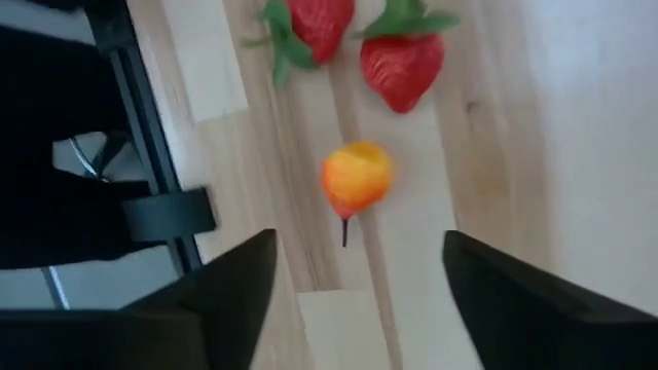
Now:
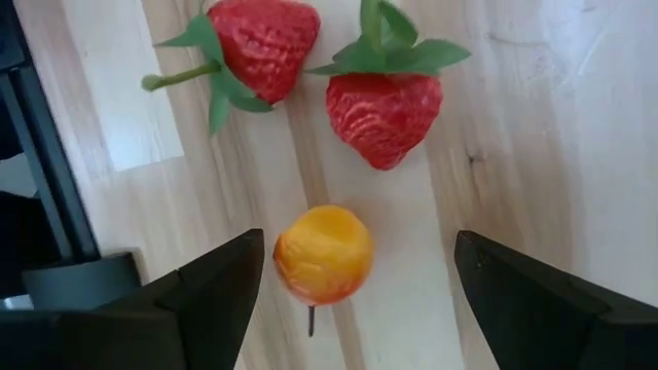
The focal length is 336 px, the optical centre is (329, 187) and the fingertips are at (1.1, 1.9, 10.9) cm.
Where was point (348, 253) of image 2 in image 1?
[376, 170]
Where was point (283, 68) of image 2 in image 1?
[330, 35]
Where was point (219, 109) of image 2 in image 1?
[281, 67]
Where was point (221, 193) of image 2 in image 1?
[276, 137]
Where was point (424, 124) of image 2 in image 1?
[431, 72]
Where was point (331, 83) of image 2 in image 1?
[364, 45]
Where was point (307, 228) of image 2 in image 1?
[345, 153]
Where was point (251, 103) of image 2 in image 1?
[305, 62]
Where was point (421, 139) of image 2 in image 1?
[429, 85]
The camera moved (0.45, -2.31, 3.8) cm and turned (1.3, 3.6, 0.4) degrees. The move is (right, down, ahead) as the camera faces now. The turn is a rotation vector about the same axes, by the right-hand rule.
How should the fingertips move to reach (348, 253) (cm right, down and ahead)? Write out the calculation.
Match in image 1: (376, 170)
Lens distortion: small
With the camera's turn undone = (376, 170) rotated by (-1.3, -3.6, -0.4) degrees = (355, 177)
Parallax in y = 177 - 253 = -76 px
Pixels from centre = 177 - 187 = -10 px
Depth = (focal length × move down - pixels from centre × move ahead) / parallax = (336 × (-2.31) - (-10) × 3.8) / (-76) = (-776.16 - (-38)) / (-76) = -738.16 / (-76) = 9.7 cm
Right of the camera = (x - centre x) × depth / focal length = (348 - 329) × 9.7 / 336 = 0.5 cm
Down from the camera = (y - centre y) × depth / focal length = (253 - 187) × 9.7 / 336 = 1.9 cm
From the fingertips = (right, down, depth) - fingertips = (0.5, 1.9, 9.7) - (1.1, 1.9, 10.9) = (-0.6, 0.0, -1.2) cm
Between the fingers? yes
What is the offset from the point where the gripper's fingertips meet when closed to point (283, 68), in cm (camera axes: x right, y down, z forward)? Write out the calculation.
Match in image 1: (330, 35)
Lens distortion: small
With the camera's turn undone = (330, 35) rotated by (-1.3, -3.6, -0.4) degrees = (308, 44)
Parallax in x = 308 - 283 = 25 px
Pixels from centre = 308 - 329 = -21 px
Depth = (focal length × move right - pixels from centre × move ahead) / parallax = (336 × 0.45 - (-21) × 3.8) / 25 = (151.2 - (-79.8)) / 25 = 231 / 25 = 9.2 cm
Right of the camera = (x - centre x) × depth / focal length = (283 - 329) × 9.2 / 336 = -1.3 cm
Down from the camera = (y - centre y) × depth / focal length = (68 - 187) × 9.2 / 336 = -3.3 cm
From the fingertips = (right, down, depth) - fingertips = (-1.3, -3.3, 9.2) - (1.1, 1.9, 10.9) = (-2.4, -5.2, -1.7) cm
Between the fingers? no
